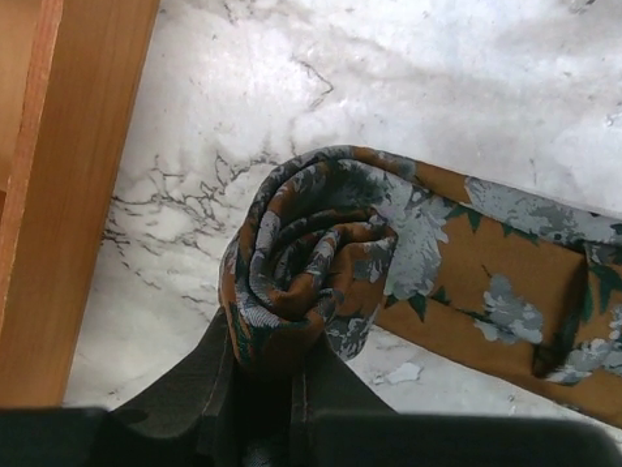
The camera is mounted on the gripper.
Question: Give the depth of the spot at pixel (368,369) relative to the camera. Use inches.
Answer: 7.6 inches

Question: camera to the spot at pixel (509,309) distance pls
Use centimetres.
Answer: 17.1 centimetres

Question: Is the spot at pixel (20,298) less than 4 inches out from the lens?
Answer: no

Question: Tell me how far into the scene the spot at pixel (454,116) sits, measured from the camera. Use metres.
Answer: 0.169 metres

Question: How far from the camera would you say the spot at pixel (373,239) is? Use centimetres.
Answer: 16.0 centimetres

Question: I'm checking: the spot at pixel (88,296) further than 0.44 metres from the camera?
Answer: no

